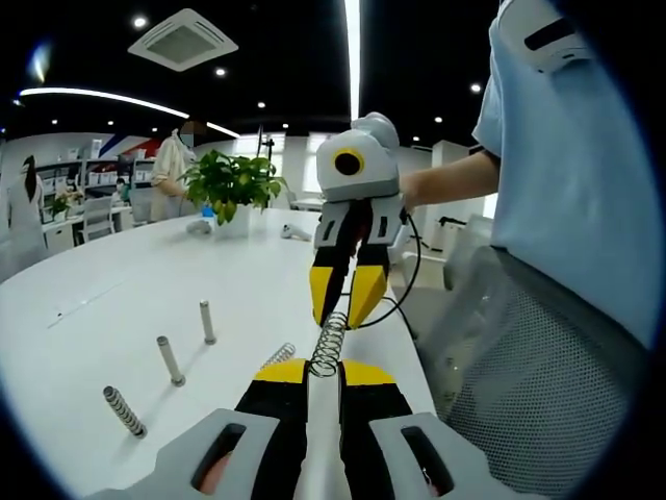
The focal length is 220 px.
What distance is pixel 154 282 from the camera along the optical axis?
1.151 ft

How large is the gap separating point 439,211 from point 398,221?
4.53 meters

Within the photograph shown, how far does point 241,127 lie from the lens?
182.03 inches

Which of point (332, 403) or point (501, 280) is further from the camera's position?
point (501, 280)

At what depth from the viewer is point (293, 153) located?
5178 millimetres

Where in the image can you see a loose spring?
(278, 357)

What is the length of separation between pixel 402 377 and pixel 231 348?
204 millimetres

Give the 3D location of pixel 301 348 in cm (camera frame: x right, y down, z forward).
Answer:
(-3.3, 11.1, 25.6)

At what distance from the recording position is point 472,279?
9.30 inches

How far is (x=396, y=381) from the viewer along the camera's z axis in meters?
0.21

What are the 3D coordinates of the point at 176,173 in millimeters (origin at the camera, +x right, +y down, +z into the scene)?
(-999, -566, 1121)

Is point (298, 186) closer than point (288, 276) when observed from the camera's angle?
No

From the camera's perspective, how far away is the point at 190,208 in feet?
4.25

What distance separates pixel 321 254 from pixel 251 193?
624 millimetres

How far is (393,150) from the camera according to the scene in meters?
0.19

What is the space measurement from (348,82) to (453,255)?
341.1 centimetres

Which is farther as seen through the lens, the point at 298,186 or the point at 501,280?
the point at 298,186

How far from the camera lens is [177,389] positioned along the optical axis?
0.500ft
